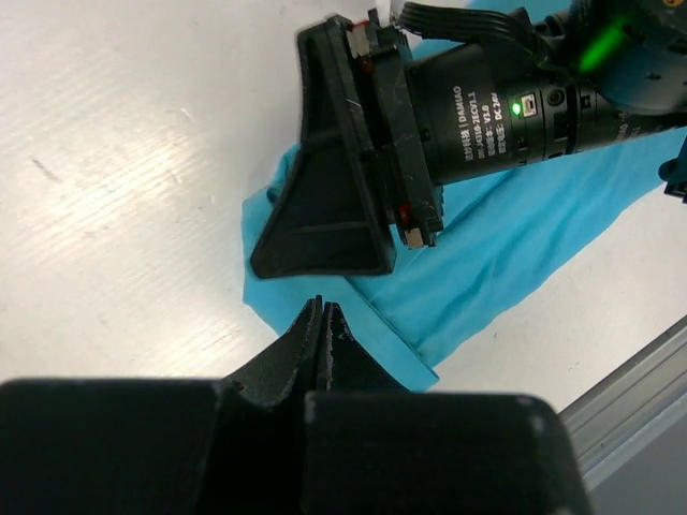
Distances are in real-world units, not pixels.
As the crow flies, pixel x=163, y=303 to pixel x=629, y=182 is 351 millimetres.
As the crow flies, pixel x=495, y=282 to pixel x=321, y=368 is 252 millimetres.
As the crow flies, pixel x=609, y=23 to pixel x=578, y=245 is 234 millimetres.
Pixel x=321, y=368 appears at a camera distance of 88 millimetres.
